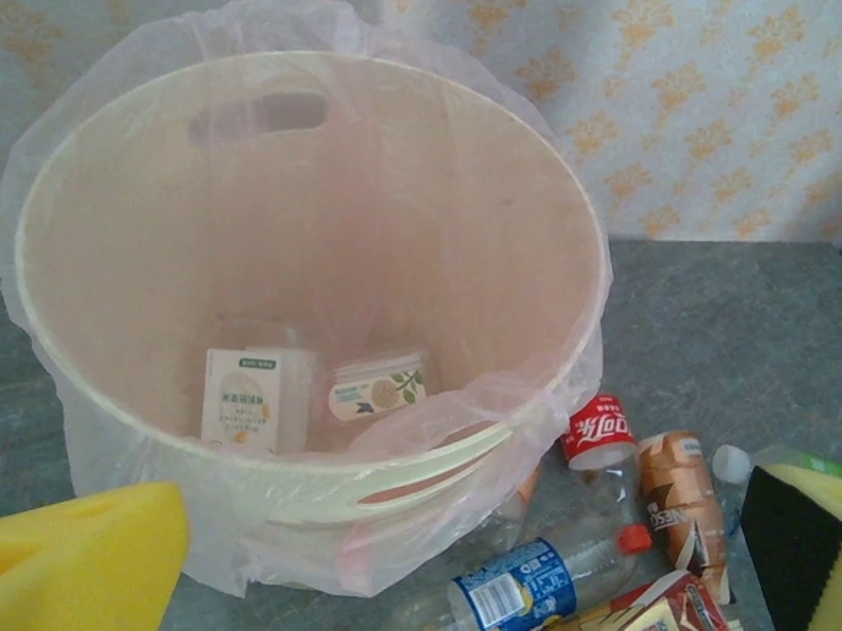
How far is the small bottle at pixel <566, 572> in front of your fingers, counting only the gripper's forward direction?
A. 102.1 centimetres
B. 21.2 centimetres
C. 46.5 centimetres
B
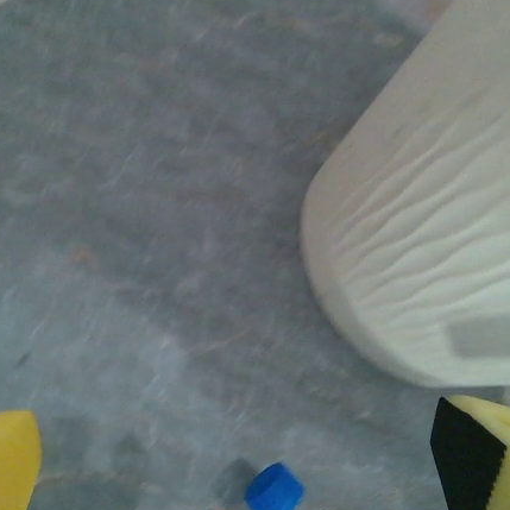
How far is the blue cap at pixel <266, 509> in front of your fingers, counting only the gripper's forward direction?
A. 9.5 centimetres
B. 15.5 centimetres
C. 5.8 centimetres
A
